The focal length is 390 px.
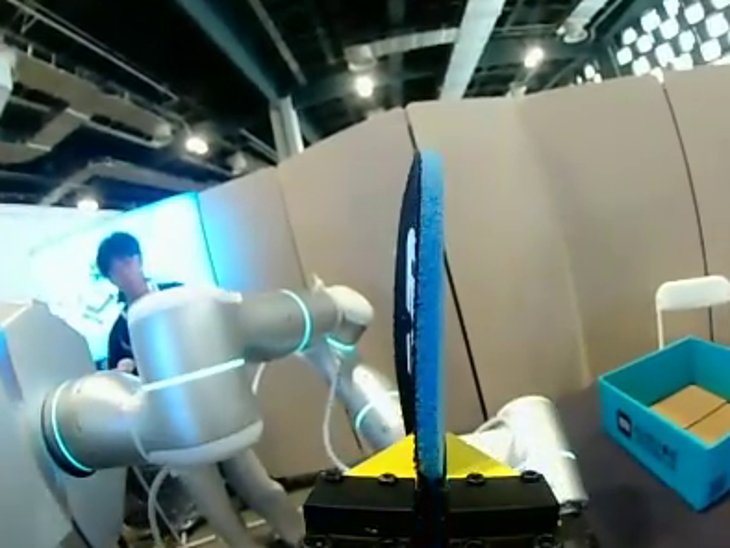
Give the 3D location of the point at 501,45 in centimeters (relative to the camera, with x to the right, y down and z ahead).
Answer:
(189.4, -351.1, 491.3)

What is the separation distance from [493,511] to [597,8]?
19.304 ft

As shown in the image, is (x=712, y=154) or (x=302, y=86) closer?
(x=712, y=154)

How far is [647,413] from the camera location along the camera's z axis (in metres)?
0.524

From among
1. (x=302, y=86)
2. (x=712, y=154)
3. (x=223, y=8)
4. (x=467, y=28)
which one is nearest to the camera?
(x=712, y=154)

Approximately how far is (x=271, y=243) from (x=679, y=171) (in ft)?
7.261

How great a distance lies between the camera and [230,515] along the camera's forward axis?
1409 millimetres

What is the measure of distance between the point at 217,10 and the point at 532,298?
4.104 meters

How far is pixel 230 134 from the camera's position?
17.783 ft

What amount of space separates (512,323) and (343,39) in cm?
469.6

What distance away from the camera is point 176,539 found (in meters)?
1.795

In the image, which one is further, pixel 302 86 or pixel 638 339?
pixel 302 86

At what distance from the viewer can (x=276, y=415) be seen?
2.172m

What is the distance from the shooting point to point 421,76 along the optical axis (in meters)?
5.594

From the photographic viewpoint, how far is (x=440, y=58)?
519.3 cm

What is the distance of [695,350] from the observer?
2.209 ft

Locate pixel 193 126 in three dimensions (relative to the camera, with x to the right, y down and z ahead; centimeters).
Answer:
(-257.4, -212.9, 504.7)

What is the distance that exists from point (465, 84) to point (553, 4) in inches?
76.10

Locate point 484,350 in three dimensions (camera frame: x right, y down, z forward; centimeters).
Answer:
(55.3, 36.0, 173.5)

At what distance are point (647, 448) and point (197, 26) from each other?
15.385ft

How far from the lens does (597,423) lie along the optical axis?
0.763 m

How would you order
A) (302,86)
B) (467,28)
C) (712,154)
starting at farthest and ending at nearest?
(302,86), (467,28), (712,154)

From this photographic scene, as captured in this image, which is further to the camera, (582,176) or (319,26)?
(319,26)
